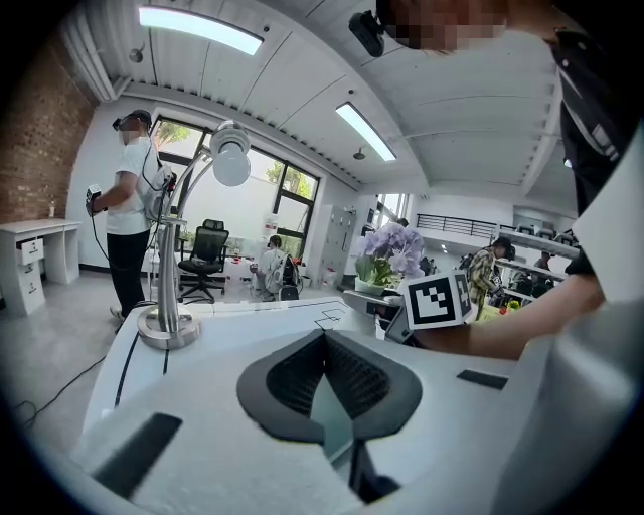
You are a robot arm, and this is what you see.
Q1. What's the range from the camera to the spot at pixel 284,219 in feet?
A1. 10.8 ft

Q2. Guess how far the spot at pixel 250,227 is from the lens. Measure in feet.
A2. 9.2 ft

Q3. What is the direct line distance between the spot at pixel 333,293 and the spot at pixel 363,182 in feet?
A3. 10.2 ft

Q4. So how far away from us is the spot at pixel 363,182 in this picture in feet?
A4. 12.9 ft

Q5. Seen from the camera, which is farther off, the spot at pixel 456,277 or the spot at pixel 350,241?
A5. The spot at pixel 350,241

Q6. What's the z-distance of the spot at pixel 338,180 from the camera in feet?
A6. 11.9 ft

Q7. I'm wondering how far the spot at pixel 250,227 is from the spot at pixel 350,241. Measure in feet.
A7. 7.6 ft

